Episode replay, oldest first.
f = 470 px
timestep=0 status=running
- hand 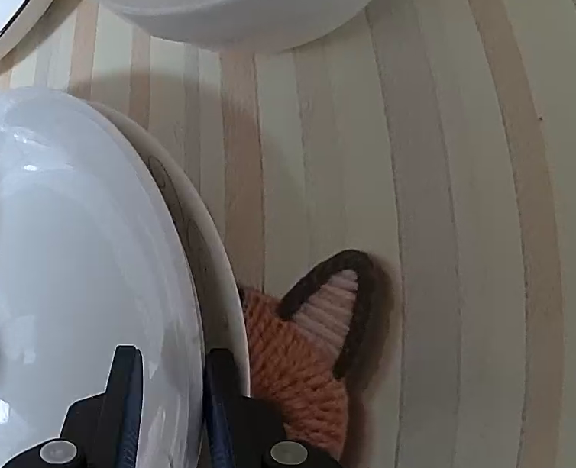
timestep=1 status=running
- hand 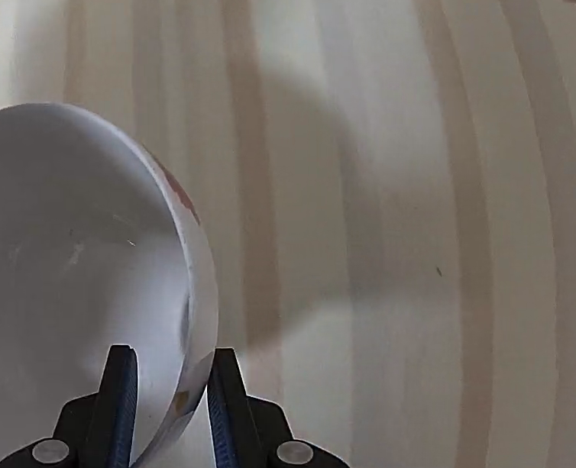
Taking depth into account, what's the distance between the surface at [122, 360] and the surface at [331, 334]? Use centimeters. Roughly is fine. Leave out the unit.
9
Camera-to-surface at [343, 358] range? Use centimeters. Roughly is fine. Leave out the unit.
17
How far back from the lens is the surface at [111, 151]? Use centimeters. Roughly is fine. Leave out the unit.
11
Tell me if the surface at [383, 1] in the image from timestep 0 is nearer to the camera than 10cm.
no
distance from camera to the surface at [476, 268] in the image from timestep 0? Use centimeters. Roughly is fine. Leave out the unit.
13
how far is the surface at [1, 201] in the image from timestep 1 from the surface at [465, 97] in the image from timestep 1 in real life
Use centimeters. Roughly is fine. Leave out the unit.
16
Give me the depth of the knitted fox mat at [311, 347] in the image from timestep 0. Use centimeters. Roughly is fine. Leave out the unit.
14
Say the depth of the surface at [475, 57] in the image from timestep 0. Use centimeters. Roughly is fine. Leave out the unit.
14
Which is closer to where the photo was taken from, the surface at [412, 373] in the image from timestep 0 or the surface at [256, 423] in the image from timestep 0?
surface at [256, 423] in the image from timestep 0
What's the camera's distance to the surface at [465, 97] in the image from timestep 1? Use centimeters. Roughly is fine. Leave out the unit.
17
